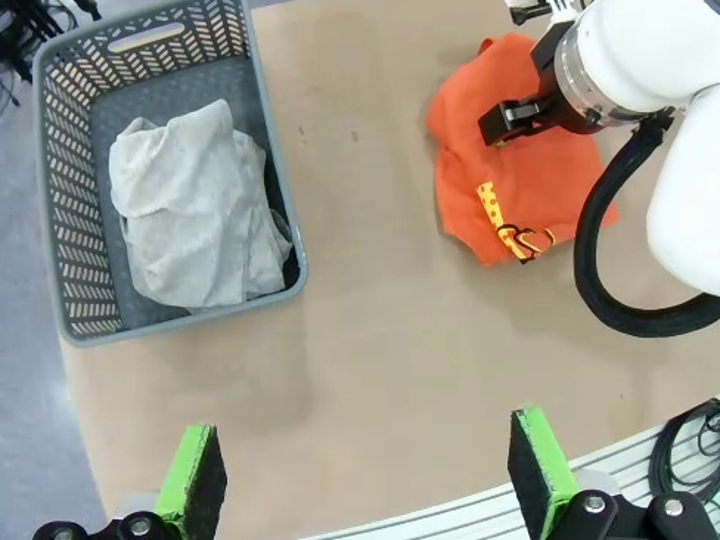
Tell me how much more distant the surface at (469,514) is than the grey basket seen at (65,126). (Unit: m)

About 0.188 metres.

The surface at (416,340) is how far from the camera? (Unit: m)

That's 0.546 metres.

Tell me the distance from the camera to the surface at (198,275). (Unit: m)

Around 0.467 metres.

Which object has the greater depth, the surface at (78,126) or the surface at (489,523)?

The surface at (489,523) is further.

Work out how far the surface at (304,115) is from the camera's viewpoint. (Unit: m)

Roughly 0.566 metres.

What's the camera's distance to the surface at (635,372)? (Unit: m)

I'd say 0.554 metres.

